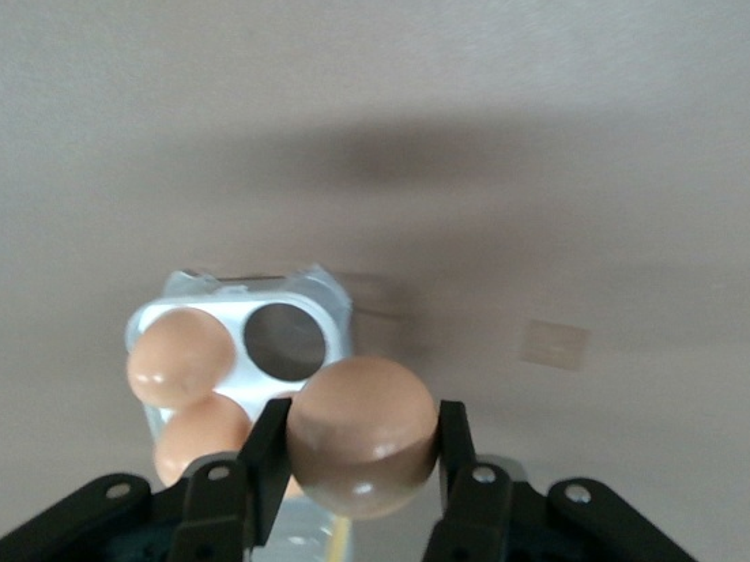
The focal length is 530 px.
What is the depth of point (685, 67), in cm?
21.3
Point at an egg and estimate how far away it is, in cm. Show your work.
Position in the image: (362, 419)
Opposite edges: (361, 357), (361, 517)
Span in pixels = 517 - 357 = 160 px
Actual span ≈ 4.1 cm
Depth = focal length × actual span / span in pixels = 530 × 4.1 / 160 = 13.6 cm
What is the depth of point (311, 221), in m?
0.252
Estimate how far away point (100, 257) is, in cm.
27.3
